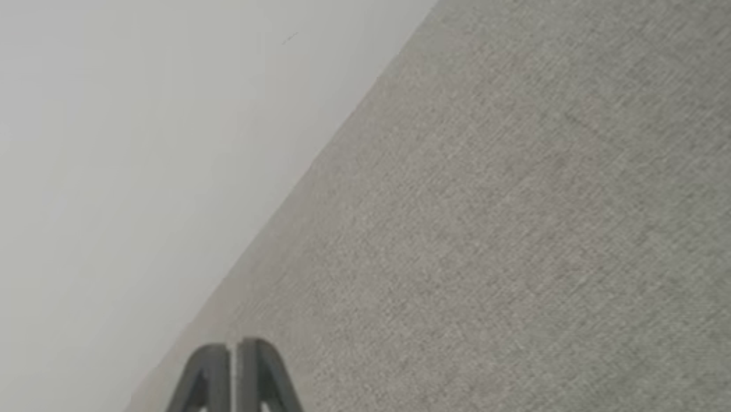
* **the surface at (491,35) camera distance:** 326 mm
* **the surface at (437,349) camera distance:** 243 mm
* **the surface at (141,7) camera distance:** 492 mm
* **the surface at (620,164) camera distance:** 227 mm
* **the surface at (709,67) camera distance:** 222 mm
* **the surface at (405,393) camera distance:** 243 mm
